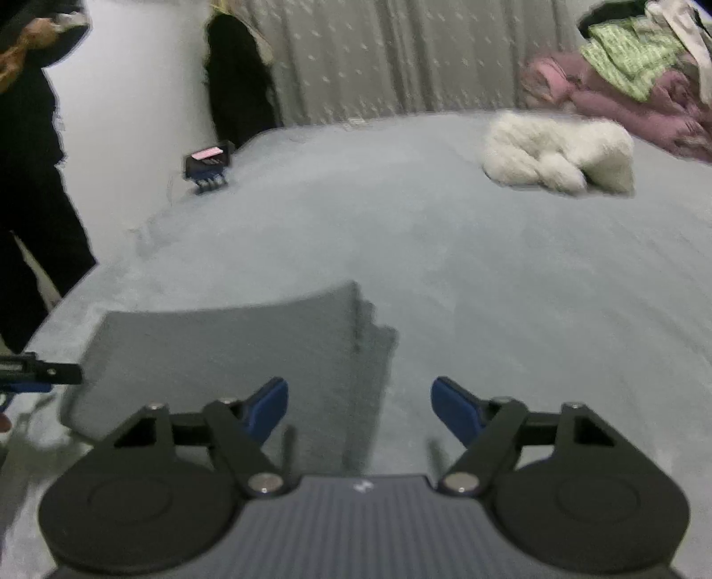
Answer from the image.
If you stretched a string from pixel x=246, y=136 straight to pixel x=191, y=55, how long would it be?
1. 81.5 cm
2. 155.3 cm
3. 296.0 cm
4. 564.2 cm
1. 81.5 cm
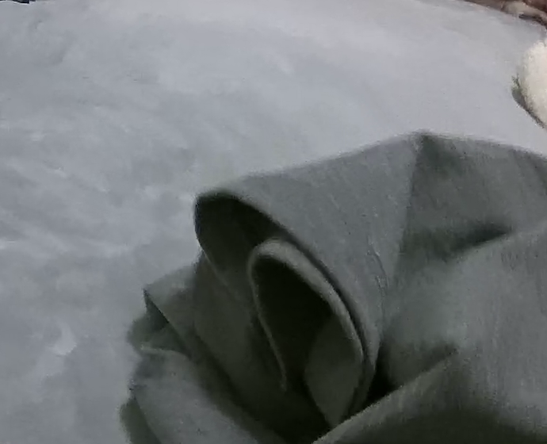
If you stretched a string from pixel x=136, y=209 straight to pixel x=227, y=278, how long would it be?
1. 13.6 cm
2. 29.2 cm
1. 13.6 cm
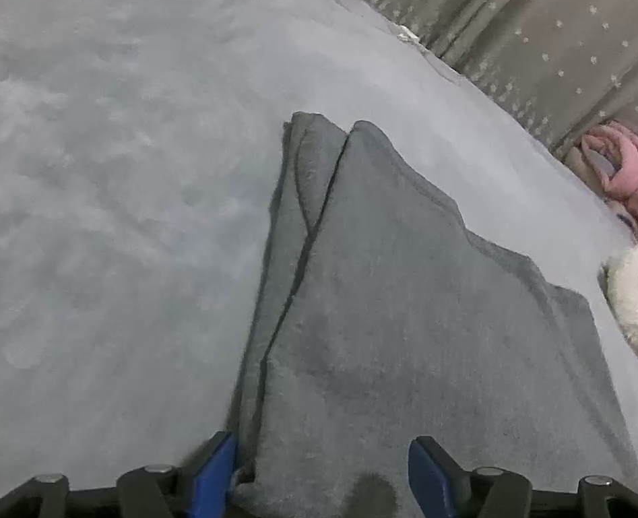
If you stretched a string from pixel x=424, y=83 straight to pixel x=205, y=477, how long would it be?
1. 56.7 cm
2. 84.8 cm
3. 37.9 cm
2. 84.8 cm
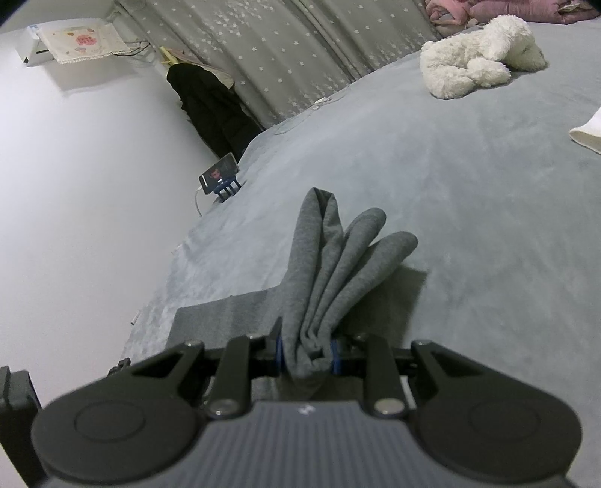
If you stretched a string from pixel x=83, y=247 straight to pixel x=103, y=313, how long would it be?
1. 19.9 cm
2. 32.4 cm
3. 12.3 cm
2. 32.4 cm
